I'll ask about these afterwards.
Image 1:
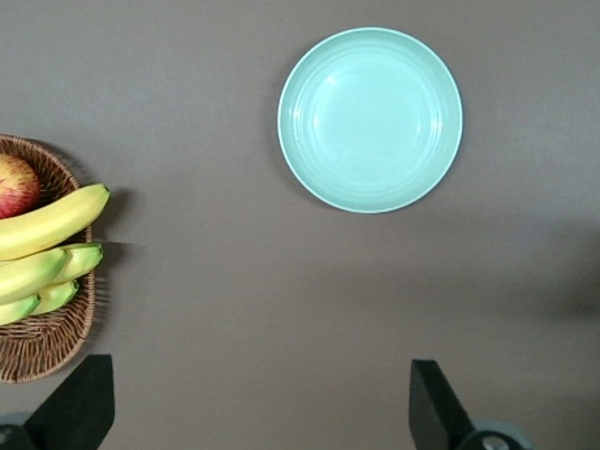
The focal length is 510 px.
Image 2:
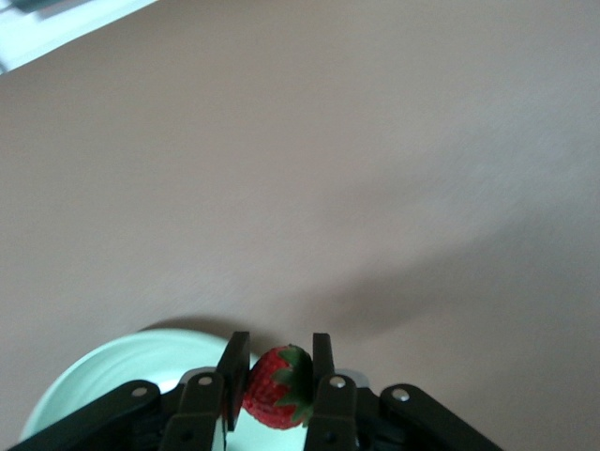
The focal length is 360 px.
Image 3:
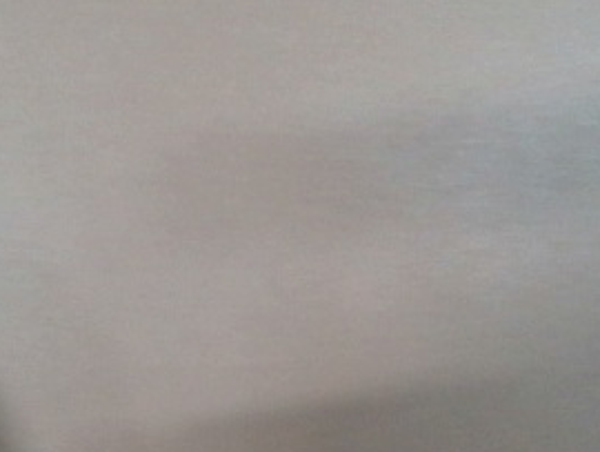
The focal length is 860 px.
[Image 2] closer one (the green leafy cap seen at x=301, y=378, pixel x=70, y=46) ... the green leafy cap seen at x=301, y=378
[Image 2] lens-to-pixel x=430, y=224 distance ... 9.4 in
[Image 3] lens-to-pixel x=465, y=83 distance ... 9.9 in
